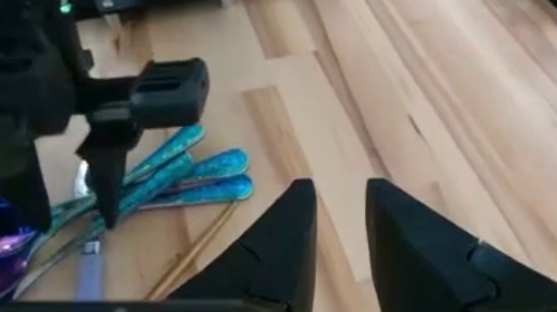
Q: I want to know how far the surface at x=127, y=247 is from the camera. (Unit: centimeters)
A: Depth: 33.2 centimeters.
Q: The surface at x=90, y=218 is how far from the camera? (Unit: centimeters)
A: It's roughly 34.2 centimeters from the lens.
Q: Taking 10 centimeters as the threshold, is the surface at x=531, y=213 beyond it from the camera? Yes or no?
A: Yes.
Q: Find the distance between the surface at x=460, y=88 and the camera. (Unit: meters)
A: The camera is 0.409 meters from the surface at x=460, y=88.
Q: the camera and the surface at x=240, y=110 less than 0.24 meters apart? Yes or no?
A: No.
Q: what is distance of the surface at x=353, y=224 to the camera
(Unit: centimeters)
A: Estimated at 33.9 centimeters.
